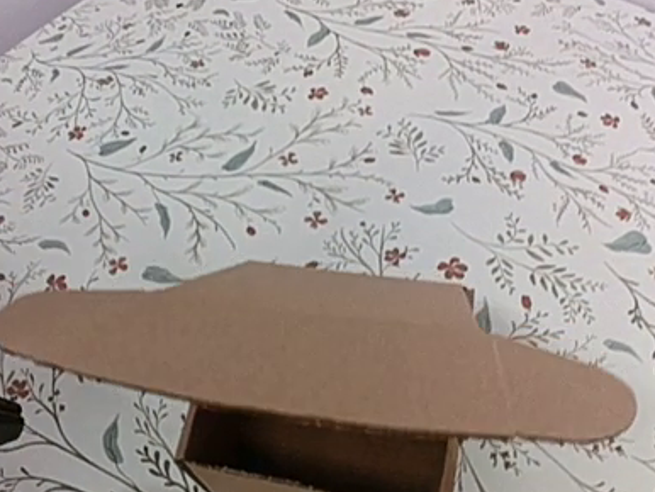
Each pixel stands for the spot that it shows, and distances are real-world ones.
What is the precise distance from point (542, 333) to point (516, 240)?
0.220 feet

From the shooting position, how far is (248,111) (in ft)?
1.484

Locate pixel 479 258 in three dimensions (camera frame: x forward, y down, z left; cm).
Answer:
(34.3, 0.8, -9.2)

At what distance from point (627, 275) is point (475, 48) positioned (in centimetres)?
25.6

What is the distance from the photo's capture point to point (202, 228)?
0.377 metres

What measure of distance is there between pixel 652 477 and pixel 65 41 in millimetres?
661

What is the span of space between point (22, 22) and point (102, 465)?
59.4 cm

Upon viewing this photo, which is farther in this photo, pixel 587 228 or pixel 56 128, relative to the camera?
pixel 56 128

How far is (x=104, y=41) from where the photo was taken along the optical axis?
55.9 cm

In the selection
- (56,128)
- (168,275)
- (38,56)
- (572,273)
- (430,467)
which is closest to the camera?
(430,467)

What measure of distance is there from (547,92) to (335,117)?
176mm

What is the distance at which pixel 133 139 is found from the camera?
0.444 m

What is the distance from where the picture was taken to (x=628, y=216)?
0.354 metres

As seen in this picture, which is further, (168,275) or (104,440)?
(168,275)

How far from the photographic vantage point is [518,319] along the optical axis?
314 mm

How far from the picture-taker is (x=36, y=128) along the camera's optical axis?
0.474 meters

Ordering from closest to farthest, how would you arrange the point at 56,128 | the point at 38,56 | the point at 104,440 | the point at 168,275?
the point at 104,440, the point at 168,275, the point at 56,128, the point at 38,56

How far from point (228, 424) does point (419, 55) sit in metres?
0.359

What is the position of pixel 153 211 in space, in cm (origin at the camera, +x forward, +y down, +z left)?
(39.1, -2.4, 12.1)

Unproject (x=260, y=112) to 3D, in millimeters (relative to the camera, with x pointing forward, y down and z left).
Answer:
(449, -106, 53)

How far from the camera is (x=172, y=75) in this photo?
0.499 m

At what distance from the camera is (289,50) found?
0.505 metres

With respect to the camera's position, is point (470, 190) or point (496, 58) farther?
point (496, 58)
